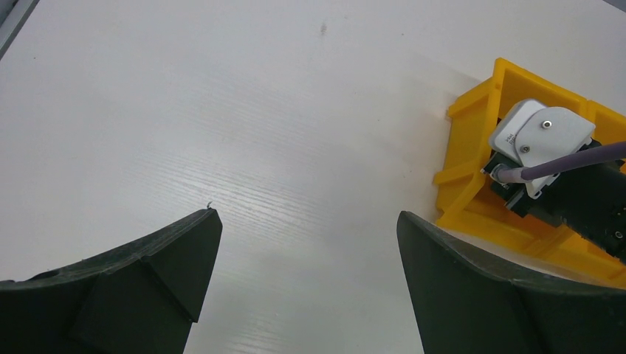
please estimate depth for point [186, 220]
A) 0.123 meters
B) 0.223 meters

A)

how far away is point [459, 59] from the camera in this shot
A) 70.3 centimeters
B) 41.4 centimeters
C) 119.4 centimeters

B)

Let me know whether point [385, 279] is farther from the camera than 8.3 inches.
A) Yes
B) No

A)

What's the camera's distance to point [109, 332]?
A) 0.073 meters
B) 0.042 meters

A)

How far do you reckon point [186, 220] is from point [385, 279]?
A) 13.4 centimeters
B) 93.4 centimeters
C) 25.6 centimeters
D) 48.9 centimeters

C)

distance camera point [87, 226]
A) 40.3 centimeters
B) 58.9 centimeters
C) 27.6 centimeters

C)

